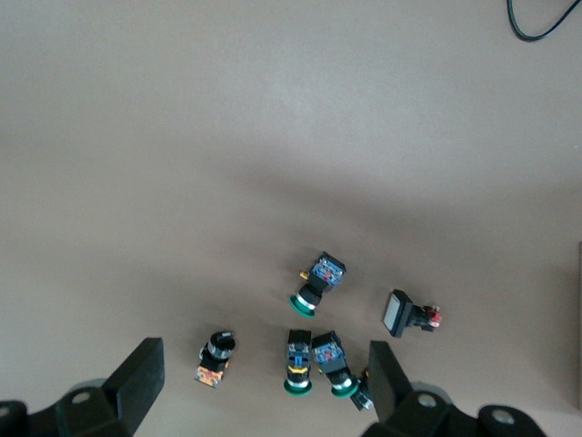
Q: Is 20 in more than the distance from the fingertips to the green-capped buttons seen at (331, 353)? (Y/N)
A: Y
